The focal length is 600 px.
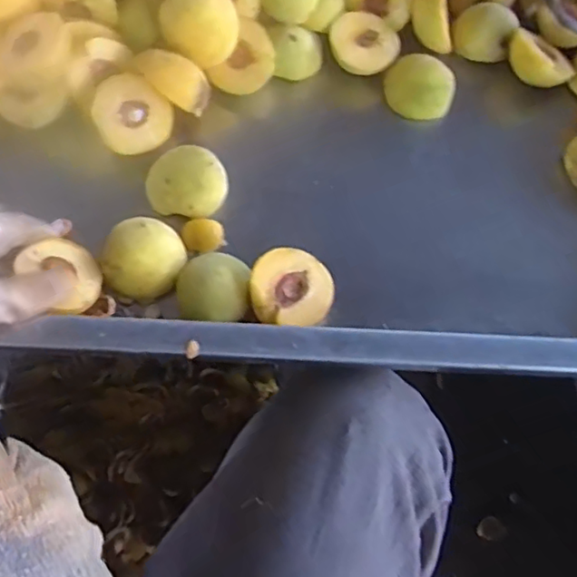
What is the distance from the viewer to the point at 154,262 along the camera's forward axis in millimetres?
427

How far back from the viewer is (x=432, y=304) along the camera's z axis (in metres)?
0.457

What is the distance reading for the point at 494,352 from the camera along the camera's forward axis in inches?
15.49

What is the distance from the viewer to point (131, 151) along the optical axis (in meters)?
0.472

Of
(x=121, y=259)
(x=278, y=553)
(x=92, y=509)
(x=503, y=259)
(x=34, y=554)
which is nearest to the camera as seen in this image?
(x=34, y=554)

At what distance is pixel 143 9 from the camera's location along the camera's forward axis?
0.497 metres

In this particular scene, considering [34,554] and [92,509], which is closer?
[34,554]

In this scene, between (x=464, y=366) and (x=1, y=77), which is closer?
(x=464, y=366)

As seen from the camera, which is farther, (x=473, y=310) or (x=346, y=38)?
(x=346, y=38)

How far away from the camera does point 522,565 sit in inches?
30.80

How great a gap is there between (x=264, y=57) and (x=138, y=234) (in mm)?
189

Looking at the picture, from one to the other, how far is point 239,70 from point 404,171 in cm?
16.1

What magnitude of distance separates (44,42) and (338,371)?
330 millimetres

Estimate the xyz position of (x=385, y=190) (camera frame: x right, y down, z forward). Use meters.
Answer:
(0.080, -0.081, 0.495)

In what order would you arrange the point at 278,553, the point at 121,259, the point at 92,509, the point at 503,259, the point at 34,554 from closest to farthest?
the point at 34,554 < the point at 278,553 < the point at 121,259 < the point at 503,259 < the point at 92,509

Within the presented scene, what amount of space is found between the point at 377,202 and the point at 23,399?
0.434 metres

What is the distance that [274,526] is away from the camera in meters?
0.369

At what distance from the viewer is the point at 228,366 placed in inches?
28.02

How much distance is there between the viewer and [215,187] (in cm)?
45.8

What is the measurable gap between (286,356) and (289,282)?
6.2cm

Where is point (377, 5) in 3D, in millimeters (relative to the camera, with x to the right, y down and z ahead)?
(79, -251, 535)

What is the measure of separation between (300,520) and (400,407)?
0.328 feet

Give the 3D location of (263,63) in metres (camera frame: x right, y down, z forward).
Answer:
(-0.021, -0.187, 0.500)
